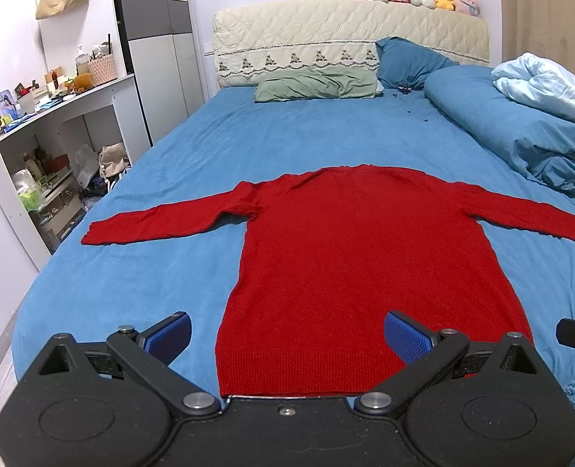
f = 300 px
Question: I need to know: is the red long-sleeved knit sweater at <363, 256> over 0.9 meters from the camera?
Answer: No

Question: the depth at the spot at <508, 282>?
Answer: 0.394 meters from the camera.

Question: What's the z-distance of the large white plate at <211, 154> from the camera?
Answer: I can't spot any large white plate.

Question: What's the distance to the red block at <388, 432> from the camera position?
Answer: There isn't a red block in this view.

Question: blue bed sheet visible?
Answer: Yes

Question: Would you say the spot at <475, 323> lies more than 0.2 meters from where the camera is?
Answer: Yes

